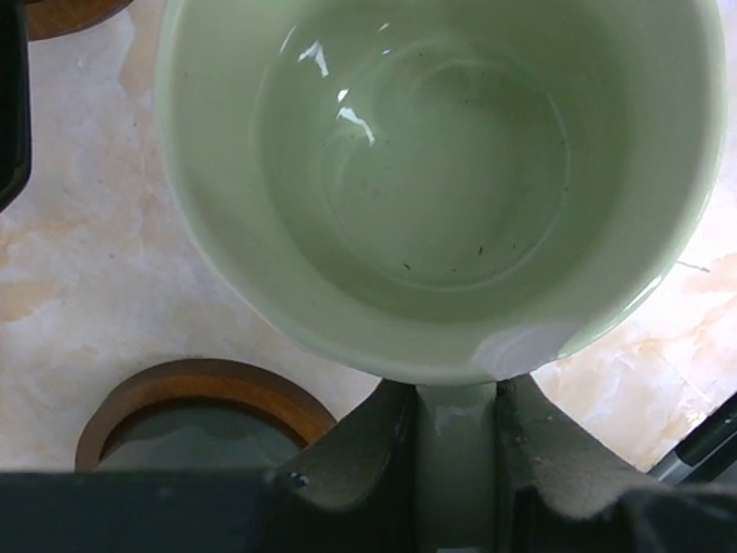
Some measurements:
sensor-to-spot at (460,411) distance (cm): 10.5
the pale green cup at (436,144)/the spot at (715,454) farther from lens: spot at (715,454)
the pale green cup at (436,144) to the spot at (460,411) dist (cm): 6.0
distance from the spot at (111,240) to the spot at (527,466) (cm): 19.5
